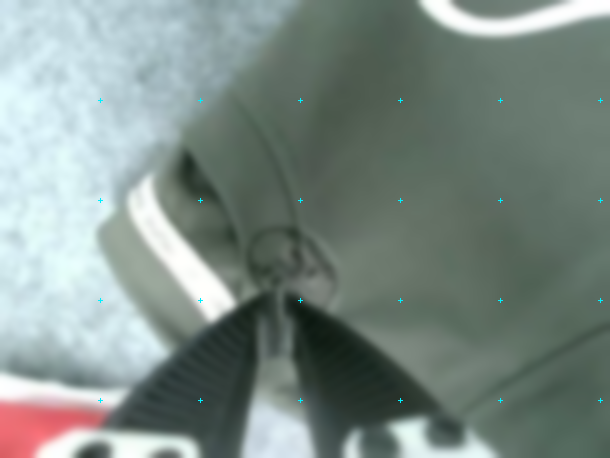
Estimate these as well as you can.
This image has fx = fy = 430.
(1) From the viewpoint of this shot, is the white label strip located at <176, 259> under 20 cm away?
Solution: Yes.
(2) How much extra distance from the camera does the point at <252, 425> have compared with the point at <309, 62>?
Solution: 5.3 cm.
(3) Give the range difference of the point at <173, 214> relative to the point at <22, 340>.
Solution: -3.1 cm.
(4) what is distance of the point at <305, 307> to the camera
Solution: 12.0 cm.
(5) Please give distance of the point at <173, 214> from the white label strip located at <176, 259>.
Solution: 1.4 cm.
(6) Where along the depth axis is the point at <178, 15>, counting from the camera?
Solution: 12.3 cm.
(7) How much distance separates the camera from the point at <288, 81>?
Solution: 11.9 cm.
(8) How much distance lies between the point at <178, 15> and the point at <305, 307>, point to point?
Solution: 9.0 cm.
